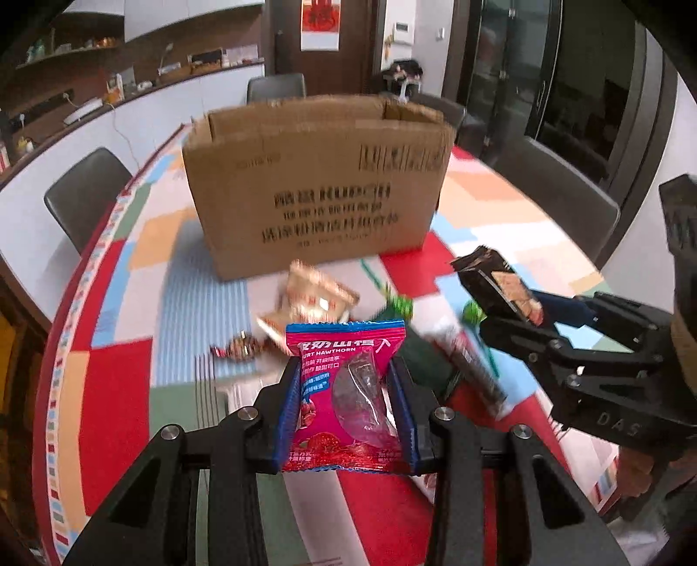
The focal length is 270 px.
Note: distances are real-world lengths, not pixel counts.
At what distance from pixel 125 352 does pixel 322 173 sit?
0.848ft

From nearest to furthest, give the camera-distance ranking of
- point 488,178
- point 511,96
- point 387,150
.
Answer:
point 387,150, point 488,178, point 511,96

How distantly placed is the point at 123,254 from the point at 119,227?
0.093m

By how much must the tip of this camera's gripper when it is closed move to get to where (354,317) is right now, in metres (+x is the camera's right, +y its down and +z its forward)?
(0.009, -0.015, 0.116)

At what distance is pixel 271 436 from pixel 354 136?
20.0 centimetres

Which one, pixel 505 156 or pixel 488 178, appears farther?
pixel 505 156

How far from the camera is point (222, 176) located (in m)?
0.174

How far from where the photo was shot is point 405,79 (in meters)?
1.572

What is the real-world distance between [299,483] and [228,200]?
22.1 cm

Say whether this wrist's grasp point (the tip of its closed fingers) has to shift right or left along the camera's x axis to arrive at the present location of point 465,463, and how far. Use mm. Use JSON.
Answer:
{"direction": "right", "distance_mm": 31}

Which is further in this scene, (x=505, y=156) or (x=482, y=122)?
(x=482, y=122)

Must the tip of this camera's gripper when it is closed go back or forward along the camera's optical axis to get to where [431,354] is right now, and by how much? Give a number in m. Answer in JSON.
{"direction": "forward", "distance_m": 0.071}

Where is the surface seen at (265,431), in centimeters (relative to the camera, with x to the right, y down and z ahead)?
(-2.5, 4.1, 7.2)

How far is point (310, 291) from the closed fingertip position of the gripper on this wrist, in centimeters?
9.9

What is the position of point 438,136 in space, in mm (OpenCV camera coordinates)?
(82, -139, 194)

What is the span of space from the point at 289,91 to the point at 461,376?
1.792 m

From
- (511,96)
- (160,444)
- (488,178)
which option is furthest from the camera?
(511,96)

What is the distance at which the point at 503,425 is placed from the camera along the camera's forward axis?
0.586 feet

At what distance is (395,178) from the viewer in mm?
220

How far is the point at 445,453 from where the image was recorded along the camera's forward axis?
61 millimetres

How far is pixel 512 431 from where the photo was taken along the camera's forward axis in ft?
0.208

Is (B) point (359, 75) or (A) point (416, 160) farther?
(B) point (359, 75)

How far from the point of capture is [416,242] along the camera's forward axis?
29.8cm

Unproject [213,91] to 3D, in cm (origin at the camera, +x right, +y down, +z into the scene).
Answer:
(-91.8, -142.4, 128.4)

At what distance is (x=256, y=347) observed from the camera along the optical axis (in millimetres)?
210

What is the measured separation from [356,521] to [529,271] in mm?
353

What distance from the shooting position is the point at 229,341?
0.727 ft
